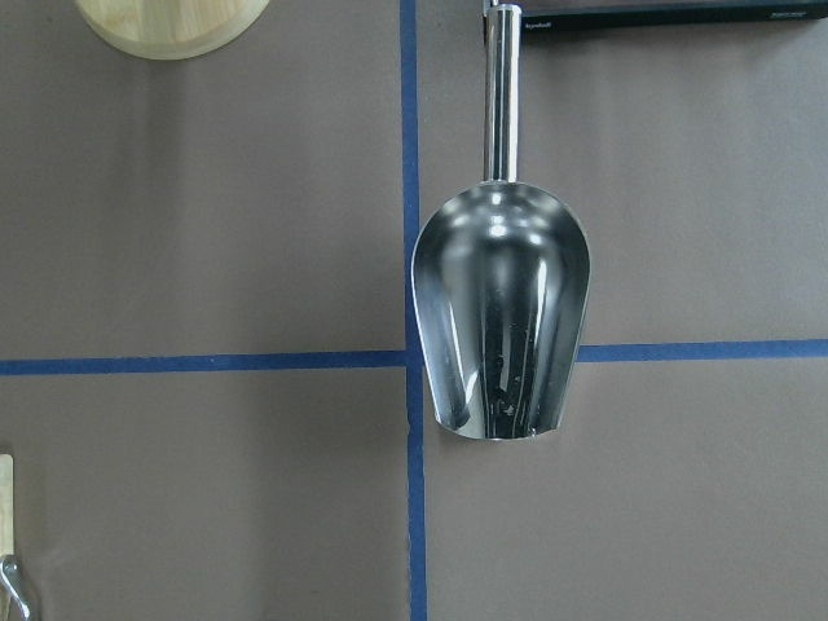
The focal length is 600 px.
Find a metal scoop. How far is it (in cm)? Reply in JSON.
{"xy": [502, 304], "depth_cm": 33.1}
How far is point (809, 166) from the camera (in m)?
0.355
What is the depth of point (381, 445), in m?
0.364
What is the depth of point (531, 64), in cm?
37.5
